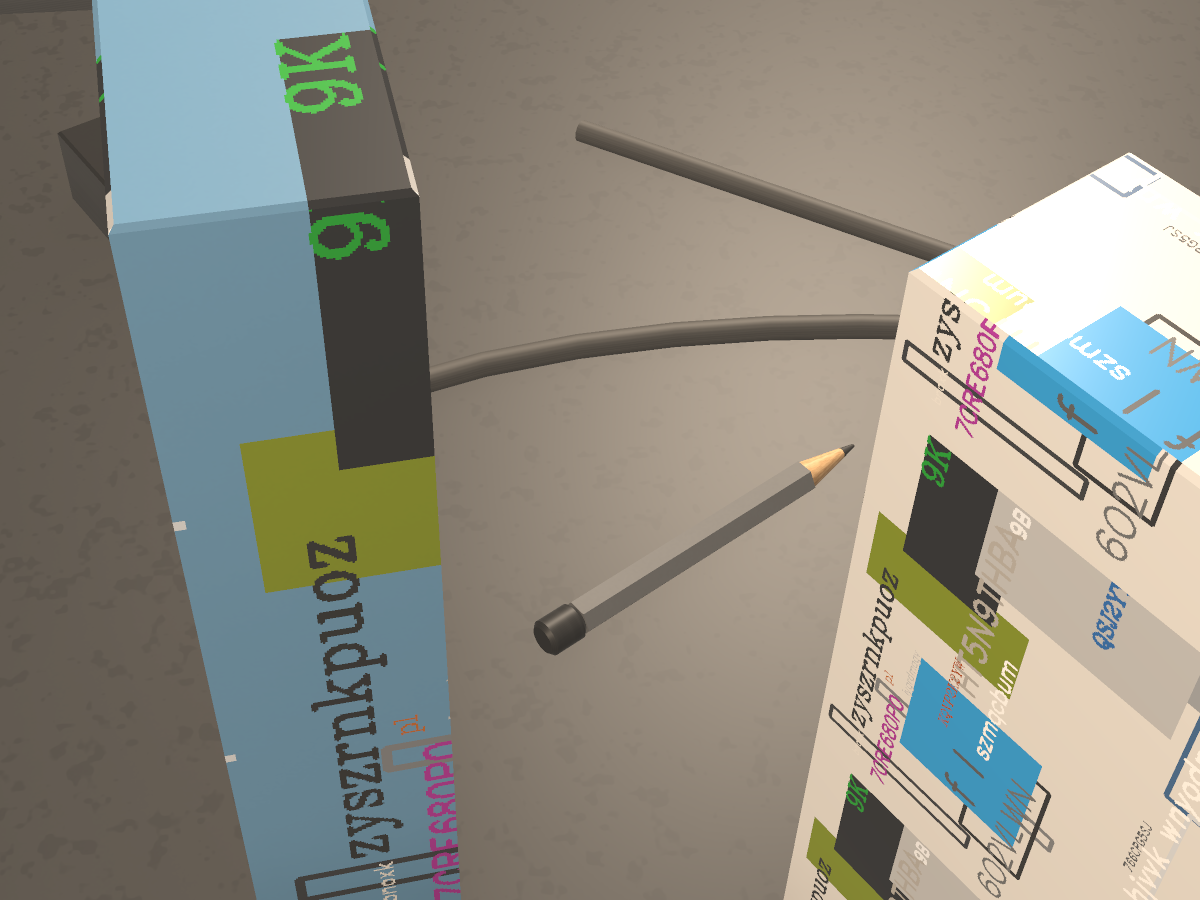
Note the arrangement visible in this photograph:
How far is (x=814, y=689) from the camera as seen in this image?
0.378m

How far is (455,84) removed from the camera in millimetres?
528

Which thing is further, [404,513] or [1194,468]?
[404,513]

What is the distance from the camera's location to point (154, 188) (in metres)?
0.214

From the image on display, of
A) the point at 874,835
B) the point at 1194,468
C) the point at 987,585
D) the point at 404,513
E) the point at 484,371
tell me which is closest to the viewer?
the point at 1194,468

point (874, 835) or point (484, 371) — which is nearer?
point (874, 835)

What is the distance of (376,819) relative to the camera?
31.1 cm

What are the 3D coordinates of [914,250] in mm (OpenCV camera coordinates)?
(84, -53, 474)

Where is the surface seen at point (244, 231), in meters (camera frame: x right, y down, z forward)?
(-0.043, -0.026, 0.213)

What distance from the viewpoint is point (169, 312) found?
0.220m

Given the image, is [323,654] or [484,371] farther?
[484,371]

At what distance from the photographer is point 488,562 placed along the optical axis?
400mm

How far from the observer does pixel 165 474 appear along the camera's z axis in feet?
0.785

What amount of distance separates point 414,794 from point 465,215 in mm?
216

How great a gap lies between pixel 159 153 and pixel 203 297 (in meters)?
0.019

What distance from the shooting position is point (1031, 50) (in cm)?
54.8

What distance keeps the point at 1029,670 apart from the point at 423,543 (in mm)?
88

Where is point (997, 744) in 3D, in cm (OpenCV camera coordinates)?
(5.6, 4.2, 25.0)

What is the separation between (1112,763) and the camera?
230 millimetres

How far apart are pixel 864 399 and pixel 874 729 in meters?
0.175

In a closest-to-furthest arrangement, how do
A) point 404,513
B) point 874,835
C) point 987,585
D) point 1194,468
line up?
point 1194,468 → point 987,585 → point 404,513 → point 874,835

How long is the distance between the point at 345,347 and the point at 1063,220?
94mm

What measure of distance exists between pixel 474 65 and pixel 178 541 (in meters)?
0.314
